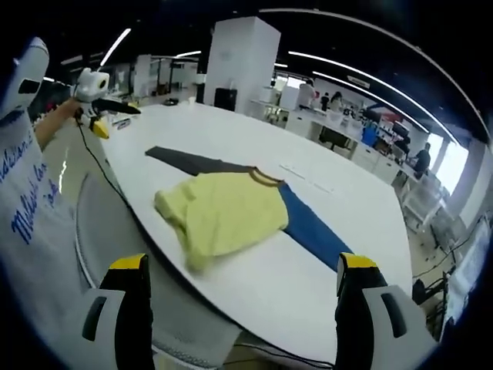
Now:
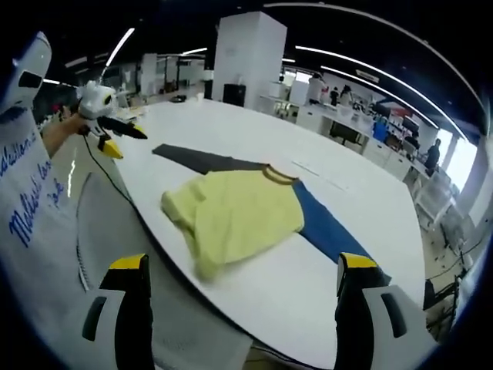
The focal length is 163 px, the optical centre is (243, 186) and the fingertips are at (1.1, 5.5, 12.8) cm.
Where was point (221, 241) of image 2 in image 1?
[210, 238]
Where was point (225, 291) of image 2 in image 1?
[214, 283]
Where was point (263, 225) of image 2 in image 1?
[250, 223]
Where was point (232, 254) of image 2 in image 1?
[220, 249]
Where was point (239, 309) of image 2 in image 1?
[228, 300]
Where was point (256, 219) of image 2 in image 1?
[242, 217]
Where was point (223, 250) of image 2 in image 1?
[212, 245]
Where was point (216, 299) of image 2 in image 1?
[205, 290]
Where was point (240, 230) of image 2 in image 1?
[228, 227]
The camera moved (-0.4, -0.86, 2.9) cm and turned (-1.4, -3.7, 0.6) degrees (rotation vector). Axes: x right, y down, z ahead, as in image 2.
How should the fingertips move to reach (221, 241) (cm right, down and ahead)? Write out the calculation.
In image 1: (210, 238)
Lens distortion: small
With the camera's turn undone = (210, 238) rotated by (1.4, 3.7, -0.6) degrees = (222, 233)
Parallax in y = 233 - 241 = -8 px, too small to triangulate
Estimated depth ~ 30.3 cm
Right of the camera ~ -4.3 cm
Down from the camera ~ 10.9 cm
Offset = (right, down, depth) - fingertips = (-4.3, 10.9, 30.3) - (1.1, 5.5, 12.8) = (-5.4, 5.4, 17.5) cm
Would the fingertips close on that exact spot? no
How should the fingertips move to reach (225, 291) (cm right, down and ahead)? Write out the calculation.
In image 1: (214, 283)
Lens distortion: too large to triangulate
Estimated depth ~ 25.0 cm
Right of the camera ~ -3.3 cm
Down from the camera ~ 19.2 cm
Offset = (right, down, depth) - fingertips = (-3.3, 19.2, 25.0) - (1.1, 5.5, 12.8) = (-4.4, 13.7, 12.2) cm
Would the fingertips close on that exact spot? no
